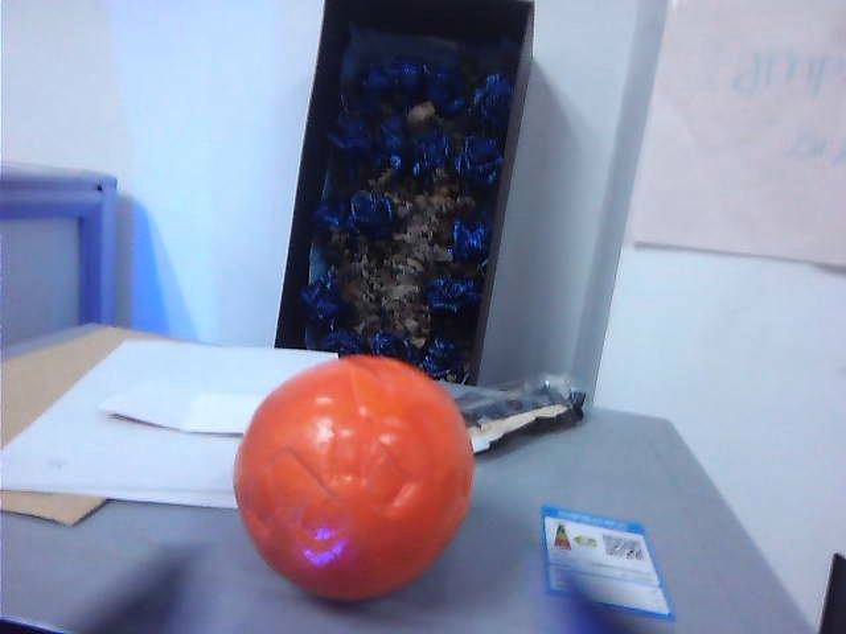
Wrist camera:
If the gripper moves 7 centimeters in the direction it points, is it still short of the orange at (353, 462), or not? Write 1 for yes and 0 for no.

0

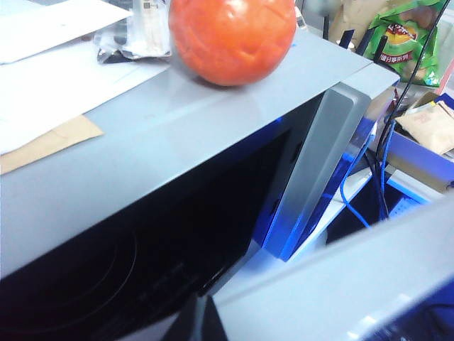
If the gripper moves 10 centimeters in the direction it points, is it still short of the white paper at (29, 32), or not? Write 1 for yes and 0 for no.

1

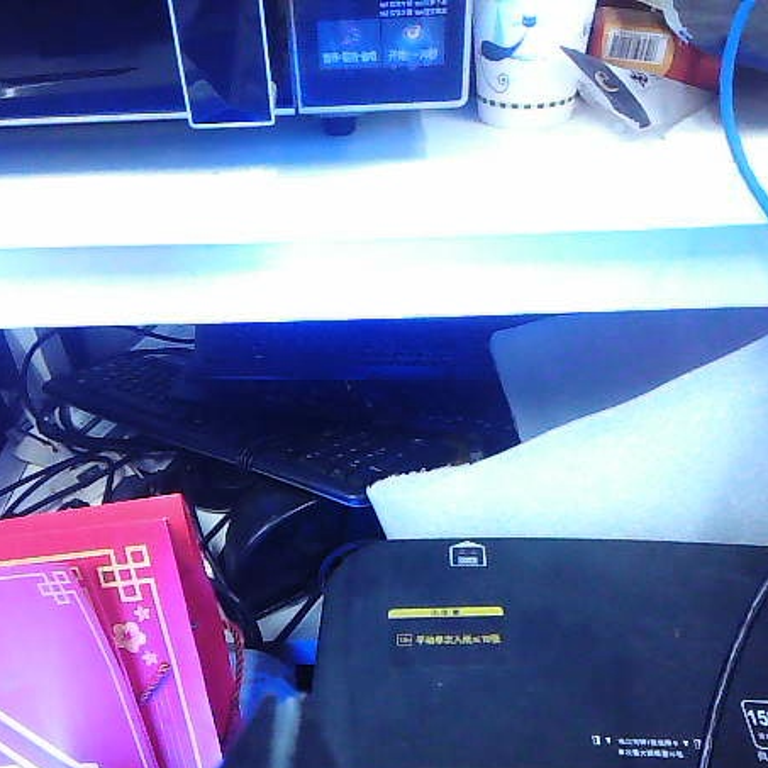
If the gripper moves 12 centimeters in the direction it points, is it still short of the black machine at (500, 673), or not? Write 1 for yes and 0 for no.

1

